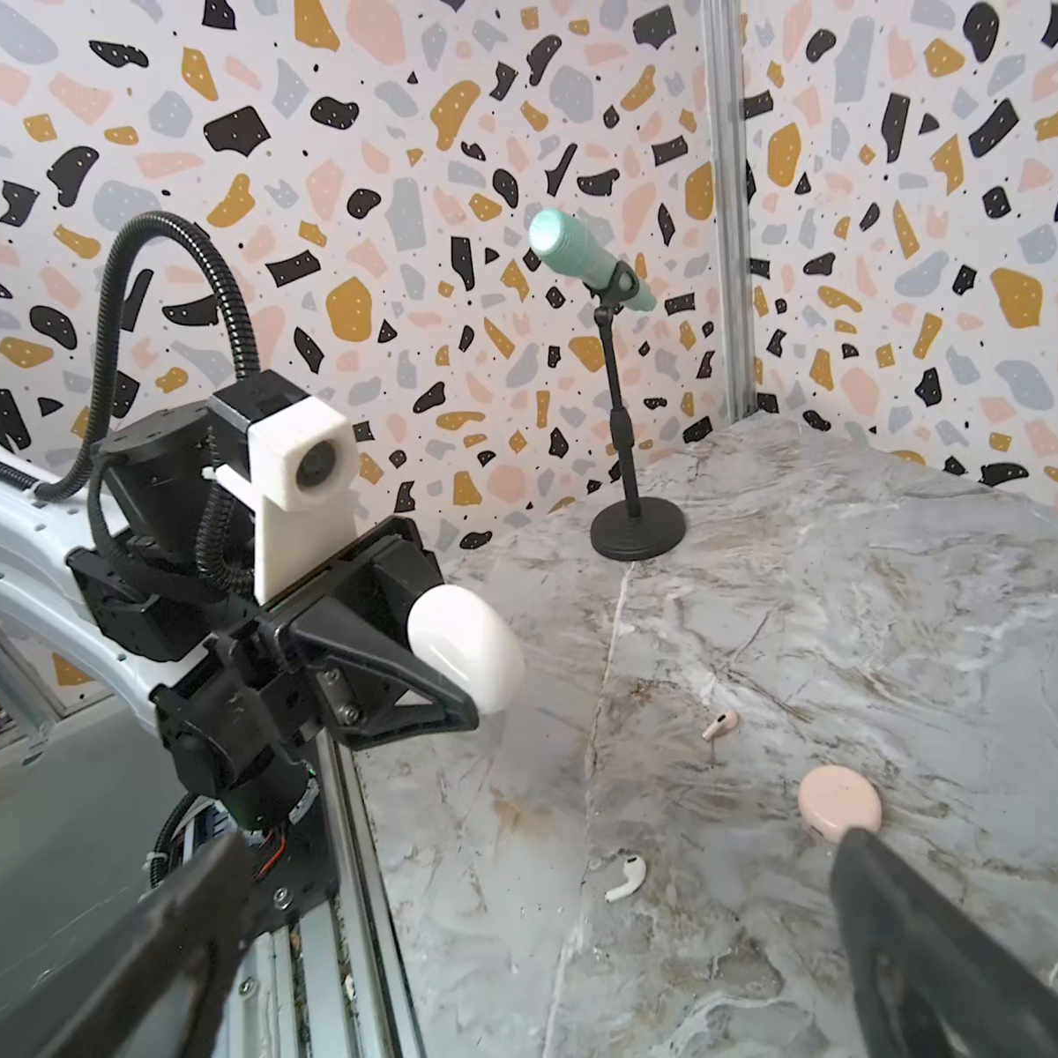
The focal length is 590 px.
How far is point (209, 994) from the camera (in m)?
0.083
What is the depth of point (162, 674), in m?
0.401
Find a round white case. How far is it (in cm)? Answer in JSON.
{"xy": [465, 659], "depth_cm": 21.0}
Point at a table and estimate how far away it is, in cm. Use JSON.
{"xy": [1037, 659], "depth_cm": 46.3}
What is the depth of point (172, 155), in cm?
58.5
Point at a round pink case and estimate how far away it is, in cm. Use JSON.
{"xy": [840, 799], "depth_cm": 38.8}
